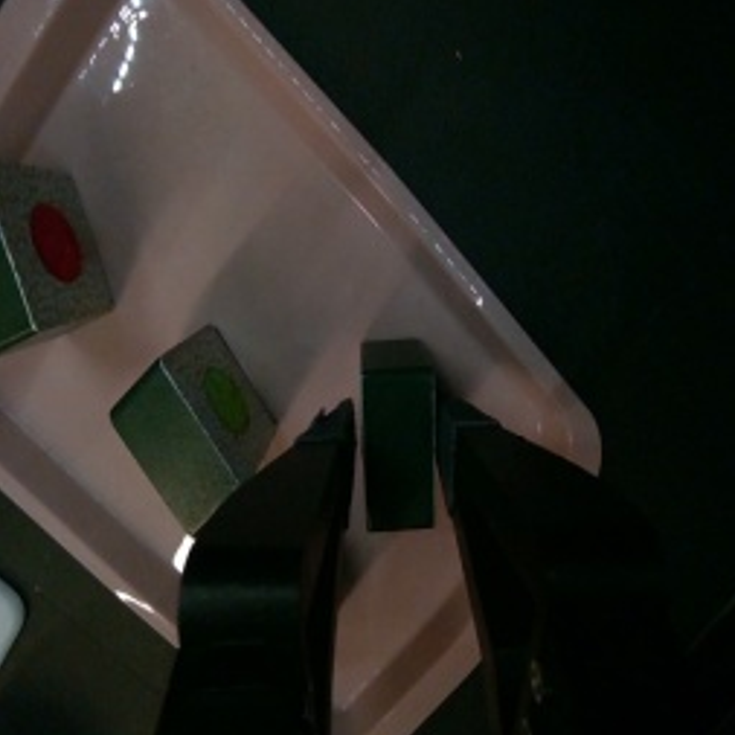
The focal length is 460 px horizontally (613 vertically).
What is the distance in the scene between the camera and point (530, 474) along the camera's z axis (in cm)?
9.0

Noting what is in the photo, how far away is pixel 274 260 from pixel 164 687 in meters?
0.142

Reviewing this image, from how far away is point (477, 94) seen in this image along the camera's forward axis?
5.85 inches

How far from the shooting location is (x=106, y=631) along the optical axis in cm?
18.7

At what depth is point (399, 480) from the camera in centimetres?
13.3

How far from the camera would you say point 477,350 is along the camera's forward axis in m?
0.163

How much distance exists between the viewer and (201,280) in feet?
0.527

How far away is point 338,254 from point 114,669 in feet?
0.524

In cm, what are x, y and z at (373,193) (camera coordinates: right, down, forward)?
(0.2, -4.1, 14.3)

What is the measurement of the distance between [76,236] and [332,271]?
0.278 feet

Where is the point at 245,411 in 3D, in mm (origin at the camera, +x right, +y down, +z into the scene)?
(-41, 11, 153)

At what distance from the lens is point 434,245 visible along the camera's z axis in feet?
0.468

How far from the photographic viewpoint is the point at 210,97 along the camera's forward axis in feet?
0.492

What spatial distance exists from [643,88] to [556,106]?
29 mm

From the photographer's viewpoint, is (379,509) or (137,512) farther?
(137,512)

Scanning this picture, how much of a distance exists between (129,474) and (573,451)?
0.164 meters

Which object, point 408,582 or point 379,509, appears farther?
point 408,582

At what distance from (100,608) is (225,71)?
0.164 meters

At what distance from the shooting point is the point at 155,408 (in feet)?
0.416

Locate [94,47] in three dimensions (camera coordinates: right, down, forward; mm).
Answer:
(-89, -78, 148)
